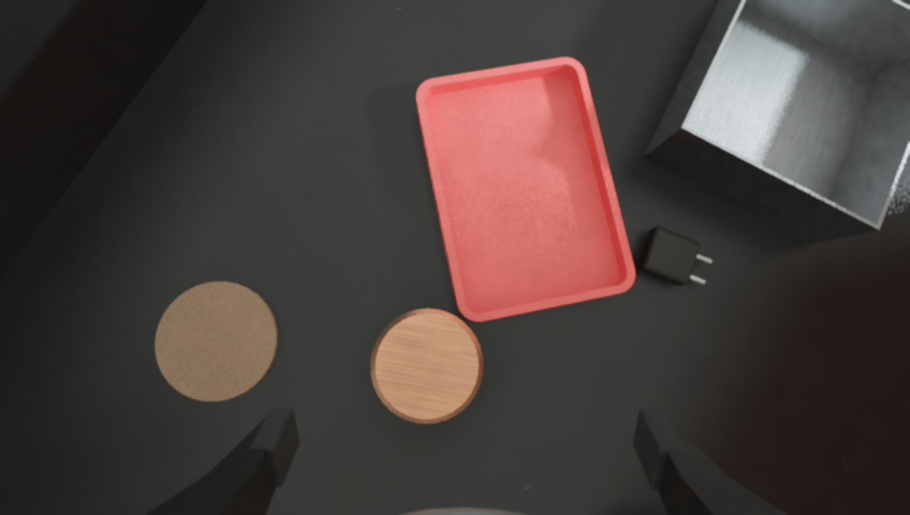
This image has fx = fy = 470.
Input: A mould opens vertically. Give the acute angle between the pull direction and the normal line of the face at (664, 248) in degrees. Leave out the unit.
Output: 0
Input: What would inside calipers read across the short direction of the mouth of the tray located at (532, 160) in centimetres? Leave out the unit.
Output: 13
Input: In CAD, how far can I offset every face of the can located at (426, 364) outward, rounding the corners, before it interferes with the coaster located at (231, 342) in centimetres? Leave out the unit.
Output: 8
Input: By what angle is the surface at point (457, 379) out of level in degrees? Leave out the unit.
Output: 0
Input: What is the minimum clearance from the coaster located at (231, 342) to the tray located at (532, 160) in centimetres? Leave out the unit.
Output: 15
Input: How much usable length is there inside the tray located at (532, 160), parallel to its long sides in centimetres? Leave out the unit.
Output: 19
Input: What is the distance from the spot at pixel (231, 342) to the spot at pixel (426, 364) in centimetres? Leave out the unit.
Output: 16
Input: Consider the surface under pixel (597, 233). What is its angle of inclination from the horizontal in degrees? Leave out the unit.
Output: 0
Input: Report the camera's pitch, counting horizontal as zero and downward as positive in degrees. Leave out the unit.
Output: 81
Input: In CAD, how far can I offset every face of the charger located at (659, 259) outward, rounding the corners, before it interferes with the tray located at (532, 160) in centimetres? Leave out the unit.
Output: 1
